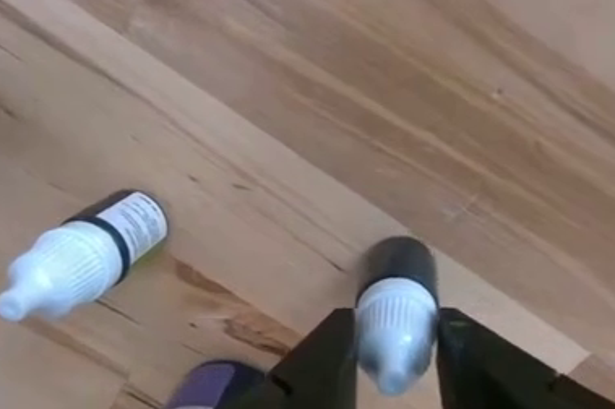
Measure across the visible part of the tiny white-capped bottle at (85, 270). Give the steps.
Physical size ≈ 1.7 cm
Edges: (60, 227), (99, 294)
Apparent size = √((99 - 60)² + (294 - 227)²) = 78 px
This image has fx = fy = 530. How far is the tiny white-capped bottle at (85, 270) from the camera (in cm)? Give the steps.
Depth = focal length · physical size / apparent size = 530 · 1.7 / 78 = 11.6 cm
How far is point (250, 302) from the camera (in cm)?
14.7
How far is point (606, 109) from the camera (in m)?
0.116
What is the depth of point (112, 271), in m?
0.115
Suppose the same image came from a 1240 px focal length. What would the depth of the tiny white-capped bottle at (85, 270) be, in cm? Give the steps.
Depth = focal length · physical size / apparent size = 1240 · 1.7 / 78 = 27.0 cm
